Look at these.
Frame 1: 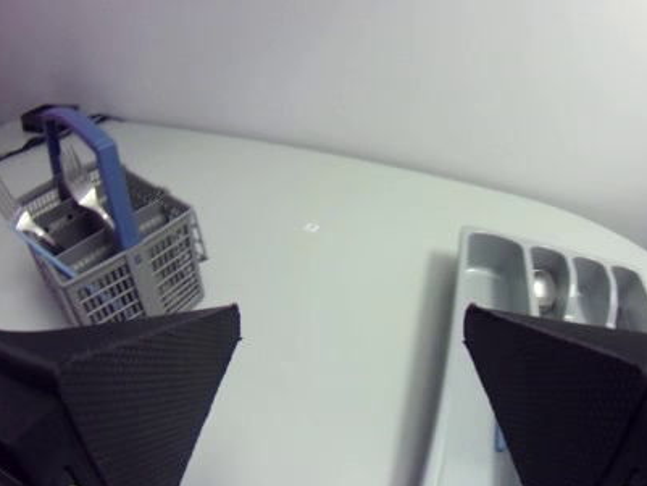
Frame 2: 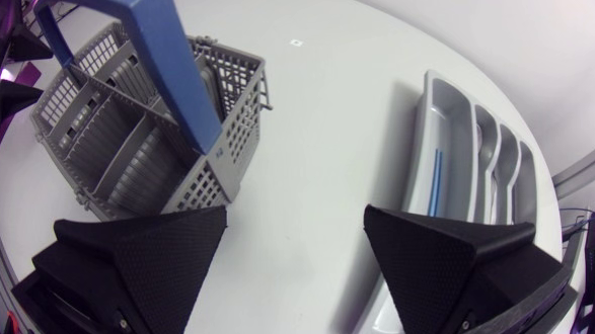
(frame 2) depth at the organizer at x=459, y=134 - 27.2 cm.
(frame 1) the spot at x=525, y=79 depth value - 53.8 cm.
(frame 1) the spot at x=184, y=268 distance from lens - 35.3 cm.
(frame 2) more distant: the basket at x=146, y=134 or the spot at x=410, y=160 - The spot at x=410, y=160.
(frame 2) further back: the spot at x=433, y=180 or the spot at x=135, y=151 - The spot at x=433, y=180.
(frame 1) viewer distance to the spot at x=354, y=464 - 26.0 cm.
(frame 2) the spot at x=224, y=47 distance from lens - 15.4 cm.
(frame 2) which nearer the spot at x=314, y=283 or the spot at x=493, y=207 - The spot at x=314, y=283.
